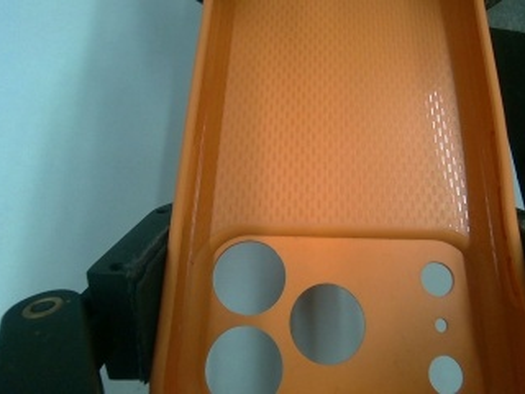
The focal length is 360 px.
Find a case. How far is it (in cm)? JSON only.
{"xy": [342, 148], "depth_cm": 9.1}
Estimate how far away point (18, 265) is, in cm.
14.5
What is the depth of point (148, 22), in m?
0.185
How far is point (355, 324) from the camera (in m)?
0.149
